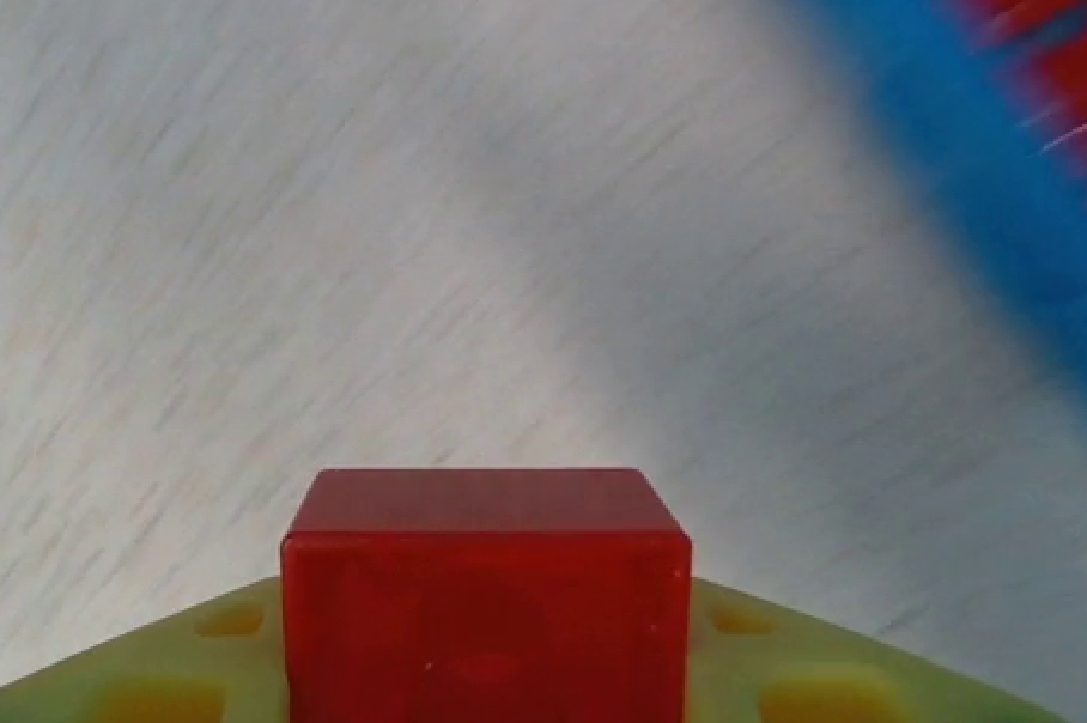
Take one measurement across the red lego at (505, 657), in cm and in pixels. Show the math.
Actual span ≈ 3.0 cm
Edges: (288, 657), (685, 657)
Apparent span = 685 - 288 = 397 px
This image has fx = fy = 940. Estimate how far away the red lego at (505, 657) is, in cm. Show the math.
Depth = focal length * actual span / apparent span = 940 * 3.0 / 397 = 7.1 cm
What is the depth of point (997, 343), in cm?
26.1
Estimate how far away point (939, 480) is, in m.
0.250
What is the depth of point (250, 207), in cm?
25.5
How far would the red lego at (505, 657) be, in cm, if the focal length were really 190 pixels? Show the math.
Depth = focal length * actual span / apparent span = 190 * 3.0 / 397 = 1.4 cm
